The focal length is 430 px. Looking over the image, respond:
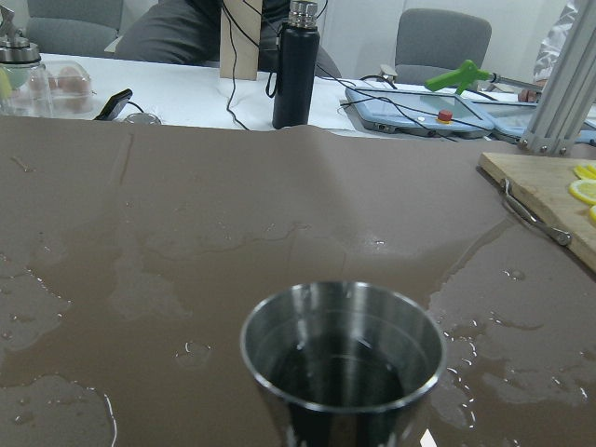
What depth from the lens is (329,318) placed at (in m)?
0.228

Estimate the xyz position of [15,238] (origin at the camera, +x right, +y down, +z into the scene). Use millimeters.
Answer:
(-212, 10, 323)

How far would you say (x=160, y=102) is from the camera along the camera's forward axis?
0.890 meters

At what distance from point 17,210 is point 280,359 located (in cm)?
27.1

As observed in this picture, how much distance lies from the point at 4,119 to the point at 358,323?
484 mm

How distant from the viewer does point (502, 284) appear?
1.158 ft

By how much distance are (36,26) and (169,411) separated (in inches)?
87.10

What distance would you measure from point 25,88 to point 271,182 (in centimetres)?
35.1

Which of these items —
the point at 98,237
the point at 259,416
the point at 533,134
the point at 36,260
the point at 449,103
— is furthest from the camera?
the point at 449,103

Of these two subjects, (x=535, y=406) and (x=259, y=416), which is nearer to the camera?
(x=259, y=416)

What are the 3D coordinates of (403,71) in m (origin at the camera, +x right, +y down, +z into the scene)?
(0.500, -0.737, 2.059)

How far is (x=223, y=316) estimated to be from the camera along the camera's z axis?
0.285 metres

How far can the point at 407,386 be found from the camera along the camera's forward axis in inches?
8.12

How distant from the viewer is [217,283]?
1.020 feet

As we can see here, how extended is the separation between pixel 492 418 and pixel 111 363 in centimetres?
21.9

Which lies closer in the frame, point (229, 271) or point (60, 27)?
point (229, 271)

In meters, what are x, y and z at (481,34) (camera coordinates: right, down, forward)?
(0.860, -0.897, 2.027)

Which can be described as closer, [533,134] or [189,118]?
[533,134]

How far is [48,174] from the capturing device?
405mm

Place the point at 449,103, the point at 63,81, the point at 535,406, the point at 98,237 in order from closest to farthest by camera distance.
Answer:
the point at 535,406, the point at 98,237, the point at 63,81, the point at 449,103

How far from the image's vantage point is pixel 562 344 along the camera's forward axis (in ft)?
0.999

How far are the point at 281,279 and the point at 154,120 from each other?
463 millimetres

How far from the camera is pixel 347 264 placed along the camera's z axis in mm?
348
